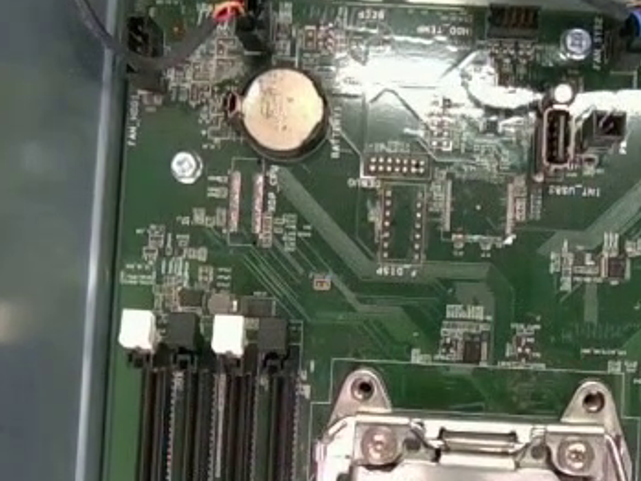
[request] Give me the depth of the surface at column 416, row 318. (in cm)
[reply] Roughly 17.6 centimetres.
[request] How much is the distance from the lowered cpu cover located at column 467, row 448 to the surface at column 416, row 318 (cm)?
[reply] 3.3 centimetres or so.
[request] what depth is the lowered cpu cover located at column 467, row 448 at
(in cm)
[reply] Around 16.5 centimetres.
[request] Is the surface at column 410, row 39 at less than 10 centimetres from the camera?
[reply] No.
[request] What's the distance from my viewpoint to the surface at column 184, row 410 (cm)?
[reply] 17.7 centimetres, roughly.
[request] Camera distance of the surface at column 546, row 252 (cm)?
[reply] 17.3 centimetres, roughly.
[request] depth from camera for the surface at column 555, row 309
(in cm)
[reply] Maybe 17.1 centimetres.
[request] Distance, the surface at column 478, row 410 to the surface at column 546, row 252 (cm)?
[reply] Roughly 4.2 centimetres.
